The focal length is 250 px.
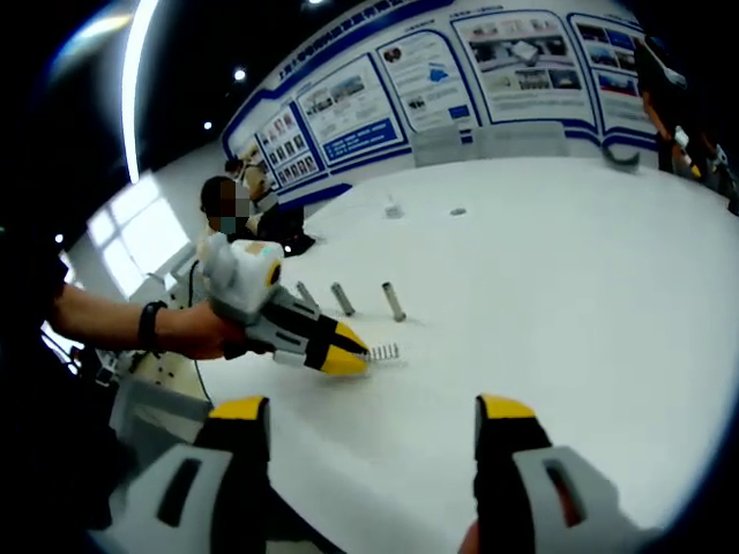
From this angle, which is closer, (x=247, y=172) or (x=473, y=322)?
(x=473, y=322)

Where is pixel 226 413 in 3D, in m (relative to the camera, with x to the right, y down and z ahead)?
(-0.057, 0.050, 0.072)

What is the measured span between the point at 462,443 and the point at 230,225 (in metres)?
1.056

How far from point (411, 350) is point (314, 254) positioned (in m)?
0.436

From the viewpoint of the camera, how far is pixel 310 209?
3486 mm

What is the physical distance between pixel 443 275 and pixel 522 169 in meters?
0.617

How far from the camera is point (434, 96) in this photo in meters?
1.577

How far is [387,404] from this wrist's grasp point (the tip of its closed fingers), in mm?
115

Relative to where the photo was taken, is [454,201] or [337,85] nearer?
[454,201]

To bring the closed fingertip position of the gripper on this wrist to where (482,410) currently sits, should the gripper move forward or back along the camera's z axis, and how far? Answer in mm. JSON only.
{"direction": "back", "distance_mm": 44}

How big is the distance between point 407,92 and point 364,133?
67.3 centimetres

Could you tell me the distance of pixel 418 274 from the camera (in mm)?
383

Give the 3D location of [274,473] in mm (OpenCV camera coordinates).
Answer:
(-106, 202, 186)

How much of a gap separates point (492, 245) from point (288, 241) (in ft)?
1.809

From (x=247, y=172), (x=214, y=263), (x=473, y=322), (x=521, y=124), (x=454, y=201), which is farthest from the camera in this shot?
(x=247, y=172)

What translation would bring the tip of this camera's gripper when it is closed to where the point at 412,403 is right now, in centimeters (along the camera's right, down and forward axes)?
(3.4, 5.3, 9.0)

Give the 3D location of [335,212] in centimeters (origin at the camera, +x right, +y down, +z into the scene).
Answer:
(-14.5, -27.9, 89.3)

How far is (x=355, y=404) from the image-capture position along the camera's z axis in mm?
237

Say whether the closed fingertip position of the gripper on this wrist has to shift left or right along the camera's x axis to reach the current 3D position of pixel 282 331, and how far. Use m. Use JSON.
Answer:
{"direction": "left", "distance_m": 0.095}

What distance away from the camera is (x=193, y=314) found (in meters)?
0.200

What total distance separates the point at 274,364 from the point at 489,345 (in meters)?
0.298

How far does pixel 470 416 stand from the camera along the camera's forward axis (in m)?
0.182

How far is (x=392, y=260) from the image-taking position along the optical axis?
447mm

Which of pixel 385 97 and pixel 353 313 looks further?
pixel 385 97

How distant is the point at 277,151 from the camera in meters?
2.944

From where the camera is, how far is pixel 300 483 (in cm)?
17.3

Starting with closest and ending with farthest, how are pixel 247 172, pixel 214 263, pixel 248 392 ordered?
pixel 214 263 → pixel 248 392 → pixel 247 172
